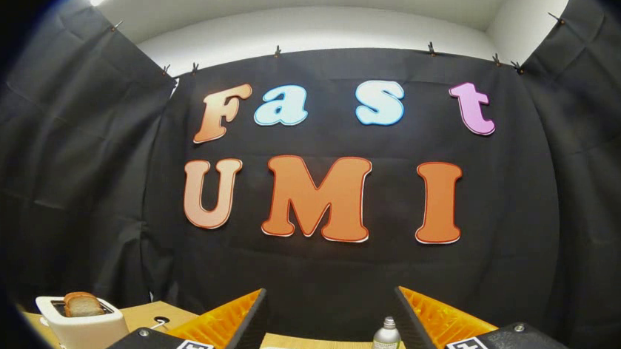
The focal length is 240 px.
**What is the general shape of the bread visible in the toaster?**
The visible part of the bread has a rounded top.

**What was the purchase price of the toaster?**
The photo cannot show this.

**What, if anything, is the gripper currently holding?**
Nothing.

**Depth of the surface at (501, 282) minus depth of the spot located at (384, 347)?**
approximately 22.3 cm

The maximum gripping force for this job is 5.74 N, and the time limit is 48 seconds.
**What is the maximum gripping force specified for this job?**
5.74 N.

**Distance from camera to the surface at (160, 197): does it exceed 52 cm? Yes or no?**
yes

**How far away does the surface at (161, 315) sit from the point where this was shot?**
approximately 59.1 cm

